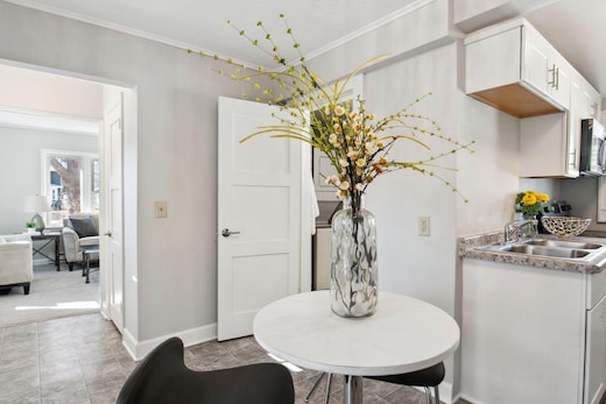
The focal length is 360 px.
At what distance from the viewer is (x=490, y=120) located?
2297mm

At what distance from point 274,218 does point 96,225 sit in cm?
460

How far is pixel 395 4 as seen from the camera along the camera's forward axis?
2120 millimetres

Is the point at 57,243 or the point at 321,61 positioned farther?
the point at 57,243

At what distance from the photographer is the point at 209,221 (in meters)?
2.94

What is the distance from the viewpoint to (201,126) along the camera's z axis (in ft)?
9.42

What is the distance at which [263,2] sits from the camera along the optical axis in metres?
2.14

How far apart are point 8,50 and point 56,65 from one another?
232 millimetres

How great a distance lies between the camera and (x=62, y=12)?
2285 mm

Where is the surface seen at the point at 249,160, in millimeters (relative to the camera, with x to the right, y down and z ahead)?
(-436, -347, 2960)

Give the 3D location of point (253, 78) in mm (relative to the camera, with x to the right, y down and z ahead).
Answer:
(-441, -1110, 3215)

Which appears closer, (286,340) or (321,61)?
(286,340)

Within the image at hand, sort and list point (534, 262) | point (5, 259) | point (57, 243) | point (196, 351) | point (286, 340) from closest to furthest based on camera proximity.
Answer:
point (286, 340) < point (534, 262) < point (196, 351) < point (5, 259) < point (57, 243)

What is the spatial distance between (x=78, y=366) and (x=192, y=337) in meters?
0.77

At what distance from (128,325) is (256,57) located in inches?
94.4

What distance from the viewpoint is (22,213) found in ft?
20.9

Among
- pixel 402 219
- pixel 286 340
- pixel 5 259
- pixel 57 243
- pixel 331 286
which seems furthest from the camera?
pixel 57 243

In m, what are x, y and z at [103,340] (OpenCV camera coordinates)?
(-1.64, 1.14, 2.97)

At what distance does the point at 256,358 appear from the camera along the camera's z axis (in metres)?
2.61

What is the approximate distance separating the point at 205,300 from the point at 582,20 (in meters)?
3.23

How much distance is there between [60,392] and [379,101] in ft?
8.94

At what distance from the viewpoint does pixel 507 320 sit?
1895mm

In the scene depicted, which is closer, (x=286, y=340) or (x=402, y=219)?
(x=286, y=340)
